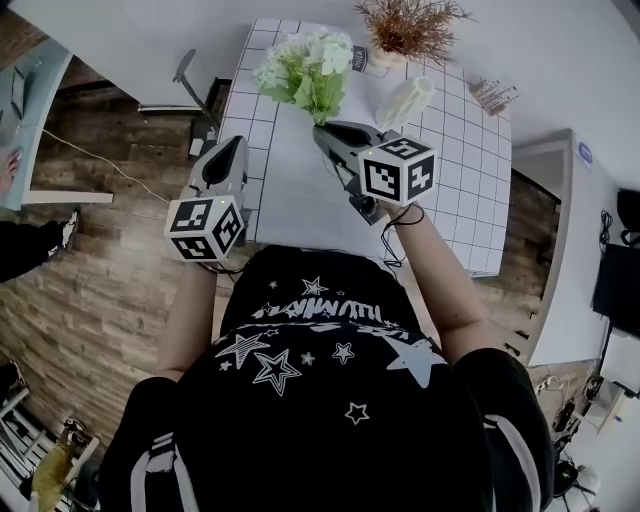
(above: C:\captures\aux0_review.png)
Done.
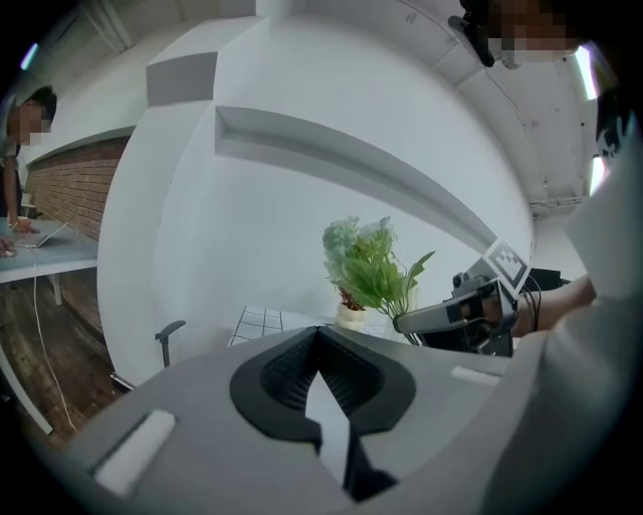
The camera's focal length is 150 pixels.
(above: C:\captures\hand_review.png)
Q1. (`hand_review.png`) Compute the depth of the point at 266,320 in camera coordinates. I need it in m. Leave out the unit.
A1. 0.42

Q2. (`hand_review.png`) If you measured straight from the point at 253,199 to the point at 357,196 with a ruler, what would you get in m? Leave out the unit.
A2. 0.48

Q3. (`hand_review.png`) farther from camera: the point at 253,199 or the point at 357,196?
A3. point at 357,196

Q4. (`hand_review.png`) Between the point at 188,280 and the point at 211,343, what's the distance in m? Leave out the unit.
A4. 0.32

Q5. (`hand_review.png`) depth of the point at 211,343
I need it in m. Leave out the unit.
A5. 0.58

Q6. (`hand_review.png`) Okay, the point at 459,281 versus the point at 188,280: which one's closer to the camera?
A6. point at 459,281

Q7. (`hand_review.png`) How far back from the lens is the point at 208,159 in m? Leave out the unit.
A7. 0.50

